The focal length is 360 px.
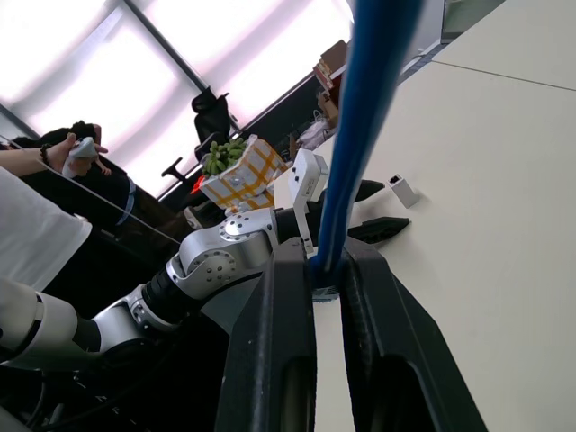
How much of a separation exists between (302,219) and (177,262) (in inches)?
5.40

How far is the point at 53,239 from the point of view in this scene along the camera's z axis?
0.860 meters

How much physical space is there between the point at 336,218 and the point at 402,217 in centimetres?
32.3

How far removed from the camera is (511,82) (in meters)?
0.421

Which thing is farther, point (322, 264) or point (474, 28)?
point (474, 28)

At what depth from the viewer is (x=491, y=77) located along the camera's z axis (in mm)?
458

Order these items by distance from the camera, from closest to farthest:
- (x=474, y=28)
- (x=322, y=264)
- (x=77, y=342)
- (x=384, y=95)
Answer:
(x=384, y=95) → (x=322, y=264) → (x=77, y=342) → (x=474, y=28)

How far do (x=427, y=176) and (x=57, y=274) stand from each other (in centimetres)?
86.7

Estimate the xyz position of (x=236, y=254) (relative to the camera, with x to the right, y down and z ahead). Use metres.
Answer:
(-0.046, 0.037, 0.349)

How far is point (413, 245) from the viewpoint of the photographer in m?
0.339

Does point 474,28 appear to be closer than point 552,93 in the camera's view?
No

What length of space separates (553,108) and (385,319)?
0.394m

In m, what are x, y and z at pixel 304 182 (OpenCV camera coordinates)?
(0.021, -0.034, 0.354)

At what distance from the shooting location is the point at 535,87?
15.09 inches

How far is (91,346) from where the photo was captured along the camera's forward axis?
1.143ft

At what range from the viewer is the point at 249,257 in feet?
1.161

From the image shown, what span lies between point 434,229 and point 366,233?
0.210ft

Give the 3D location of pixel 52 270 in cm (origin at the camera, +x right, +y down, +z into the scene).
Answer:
(-55.5, 13.1, 84.6)

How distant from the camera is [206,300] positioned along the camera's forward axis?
37.3 centimetres

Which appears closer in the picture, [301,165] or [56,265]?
[301,165]

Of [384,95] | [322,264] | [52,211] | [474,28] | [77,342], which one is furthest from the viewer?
[52,211]

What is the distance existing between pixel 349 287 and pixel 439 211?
12.31 inches

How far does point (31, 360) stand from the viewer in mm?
308
